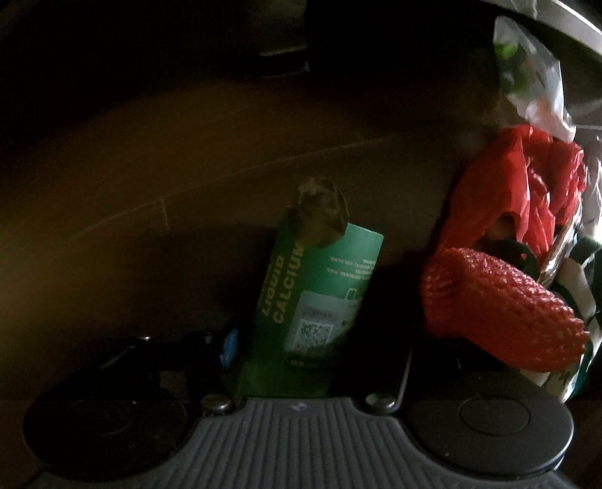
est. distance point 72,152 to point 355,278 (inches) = 8.5
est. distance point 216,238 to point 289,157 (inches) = 2.5
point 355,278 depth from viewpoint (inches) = 3.8
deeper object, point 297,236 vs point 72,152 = point 72,152
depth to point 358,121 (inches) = 6.2
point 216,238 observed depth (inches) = 6.4
